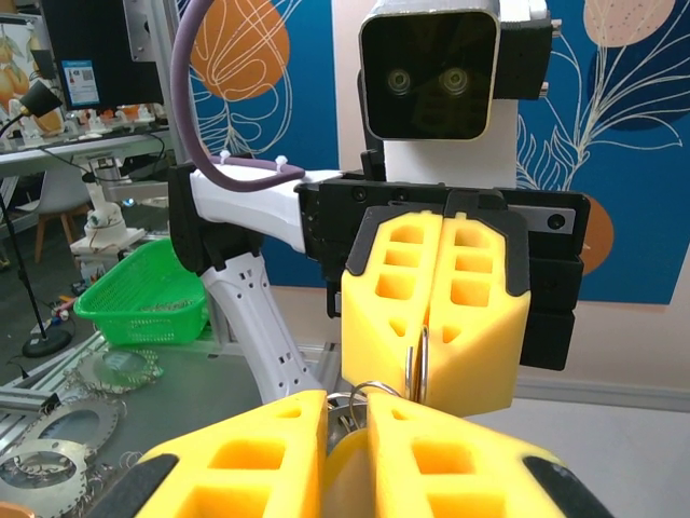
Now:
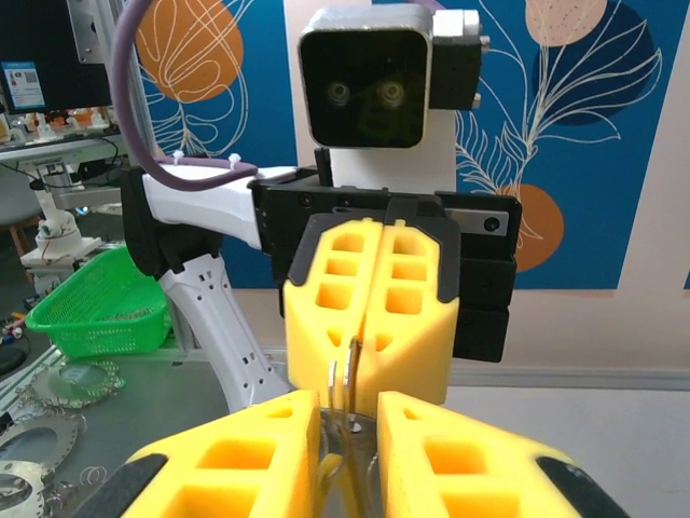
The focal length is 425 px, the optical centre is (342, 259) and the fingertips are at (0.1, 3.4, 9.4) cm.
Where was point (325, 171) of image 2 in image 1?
[372, 174]
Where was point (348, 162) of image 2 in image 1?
[402, 158]
